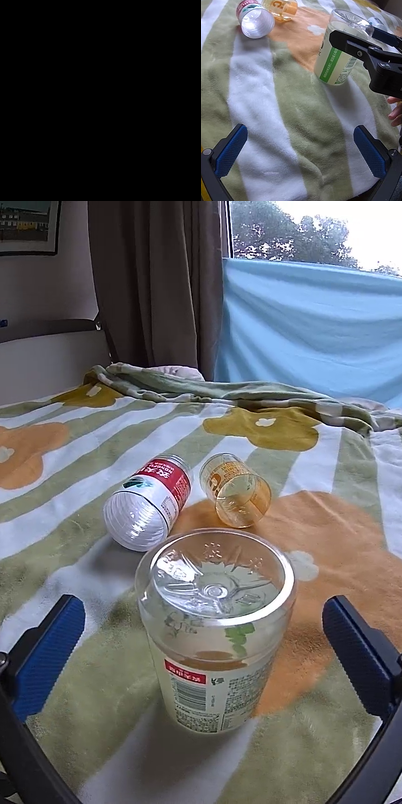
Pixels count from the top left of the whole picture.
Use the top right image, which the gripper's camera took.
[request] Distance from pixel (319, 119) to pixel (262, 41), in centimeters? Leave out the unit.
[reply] 16.8
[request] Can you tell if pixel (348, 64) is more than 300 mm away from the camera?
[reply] No.
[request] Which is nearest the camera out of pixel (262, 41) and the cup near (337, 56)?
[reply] cup near (337, 56)
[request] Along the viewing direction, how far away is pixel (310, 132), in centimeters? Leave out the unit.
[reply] 14.9
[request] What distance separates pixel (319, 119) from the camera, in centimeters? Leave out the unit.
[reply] 15.8
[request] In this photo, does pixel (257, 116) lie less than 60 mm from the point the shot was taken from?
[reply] No.
